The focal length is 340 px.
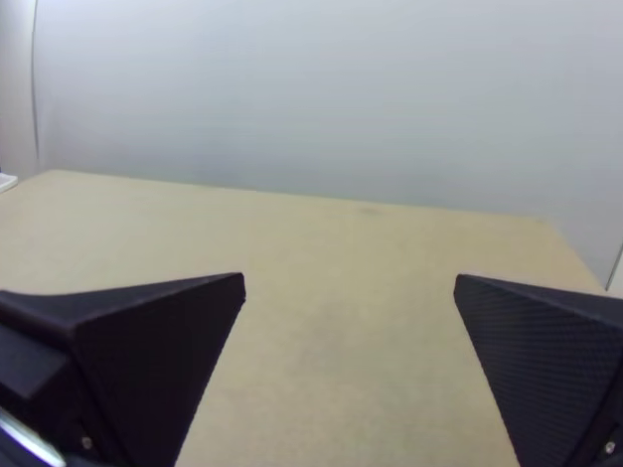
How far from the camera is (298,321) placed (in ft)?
0.97

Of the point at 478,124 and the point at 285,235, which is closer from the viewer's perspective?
the point at 285,235

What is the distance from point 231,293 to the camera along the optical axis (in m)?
0.10

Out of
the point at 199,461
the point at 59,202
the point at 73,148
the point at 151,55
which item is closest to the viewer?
the point at 199,461

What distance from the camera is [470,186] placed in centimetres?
61.6

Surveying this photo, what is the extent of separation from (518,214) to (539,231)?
0.640ft

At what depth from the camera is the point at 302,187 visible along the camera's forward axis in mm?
716

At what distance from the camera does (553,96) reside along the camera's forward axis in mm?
492

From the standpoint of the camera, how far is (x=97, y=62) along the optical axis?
74.3 centimetres

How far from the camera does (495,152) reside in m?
0.57

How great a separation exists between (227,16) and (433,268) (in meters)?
0.64

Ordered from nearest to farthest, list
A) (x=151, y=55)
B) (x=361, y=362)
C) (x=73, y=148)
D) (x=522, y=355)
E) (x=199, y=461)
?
(x=522, y=355)
(x=199, y=461)
(x=361, y=362)
(x=151, y=55)
(x=73, y=148)

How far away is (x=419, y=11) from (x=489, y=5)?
0.14m

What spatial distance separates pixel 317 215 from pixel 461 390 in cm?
34.1

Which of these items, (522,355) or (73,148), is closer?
(522,355)

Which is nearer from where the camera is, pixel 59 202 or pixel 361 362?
pixel 361 362

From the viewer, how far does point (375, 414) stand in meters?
0.20

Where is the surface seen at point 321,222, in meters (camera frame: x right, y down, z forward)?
(0.014, -0.016, 0.487)

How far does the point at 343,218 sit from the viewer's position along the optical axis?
19.49 inches

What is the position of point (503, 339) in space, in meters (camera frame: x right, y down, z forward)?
(0.048, 0.028, 0.074)

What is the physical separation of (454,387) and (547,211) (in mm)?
559

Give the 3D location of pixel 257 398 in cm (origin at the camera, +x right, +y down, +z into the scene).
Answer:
(-4.0, 11.6, 21.7)

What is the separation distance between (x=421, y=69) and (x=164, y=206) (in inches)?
20.41
